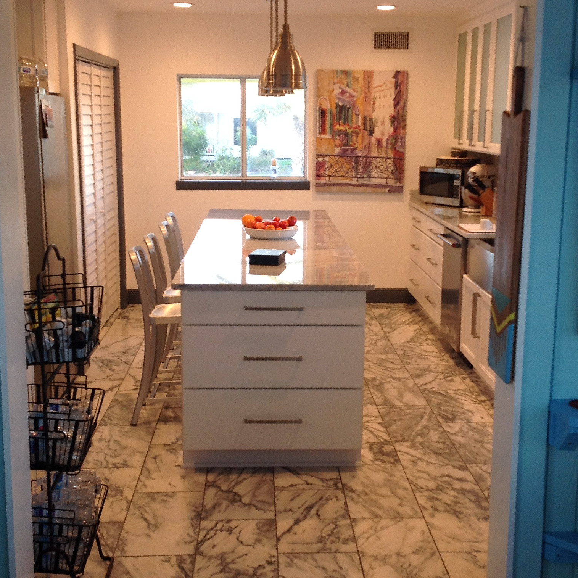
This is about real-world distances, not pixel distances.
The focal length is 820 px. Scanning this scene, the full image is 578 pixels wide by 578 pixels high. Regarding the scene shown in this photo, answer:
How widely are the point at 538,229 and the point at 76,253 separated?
3.50 meters

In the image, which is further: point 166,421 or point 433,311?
point 433,311

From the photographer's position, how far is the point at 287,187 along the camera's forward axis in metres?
7.23

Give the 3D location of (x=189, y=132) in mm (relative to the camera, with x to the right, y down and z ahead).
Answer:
(-871, -1365, 7274)

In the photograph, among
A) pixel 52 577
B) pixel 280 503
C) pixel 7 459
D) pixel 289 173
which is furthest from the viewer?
pixel 289 173

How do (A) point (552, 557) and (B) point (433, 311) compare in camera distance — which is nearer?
(A) point (552, 557)

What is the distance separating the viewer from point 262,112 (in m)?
7.29

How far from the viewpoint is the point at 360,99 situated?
7080mm

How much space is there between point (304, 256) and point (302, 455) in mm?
1030

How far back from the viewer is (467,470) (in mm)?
3834

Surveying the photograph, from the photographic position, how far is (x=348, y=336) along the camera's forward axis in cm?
360

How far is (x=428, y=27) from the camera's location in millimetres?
6993

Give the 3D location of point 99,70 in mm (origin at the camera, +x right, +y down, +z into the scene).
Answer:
(-1404, -1616, 6179)

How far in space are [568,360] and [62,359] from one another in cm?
148

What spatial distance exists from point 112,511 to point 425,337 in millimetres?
3355

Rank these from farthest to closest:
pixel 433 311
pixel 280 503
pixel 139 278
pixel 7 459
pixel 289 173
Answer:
pixel 289 173 > pixel 433 311 > pixel 139 278 > pixel 280 503 > pixel 7 459

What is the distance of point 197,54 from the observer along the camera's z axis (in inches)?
277

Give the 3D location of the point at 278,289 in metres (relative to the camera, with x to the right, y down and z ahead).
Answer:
(-0.04, 0.00, 3.50)

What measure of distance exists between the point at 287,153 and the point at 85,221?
2.35 metres

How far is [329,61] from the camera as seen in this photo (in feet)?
23.1

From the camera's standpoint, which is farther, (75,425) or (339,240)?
(339,240)

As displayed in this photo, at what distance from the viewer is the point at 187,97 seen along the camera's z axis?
721 cm

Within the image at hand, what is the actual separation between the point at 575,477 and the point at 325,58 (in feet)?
17.3
